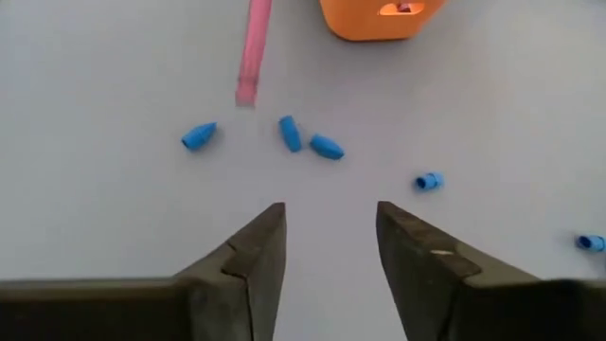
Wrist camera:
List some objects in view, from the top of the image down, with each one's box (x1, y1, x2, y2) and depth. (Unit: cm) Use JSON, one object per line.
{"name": "orange plastic container", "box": [320, 0, 445, 41], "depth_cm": 23.3}
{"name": "small blue plastic piece", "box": [278, 116, 302, 153], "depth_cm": 21.4}
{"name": "small blue plastic piece", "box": [181, 122, 217, 152], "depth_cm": 20.2}
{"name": "small blue plastic piece", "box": [310, 134, 345, 160], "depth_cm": 21.4}
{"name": "small blue plastic piece", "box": [415, 172, 444, 191], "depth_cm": 21.6}

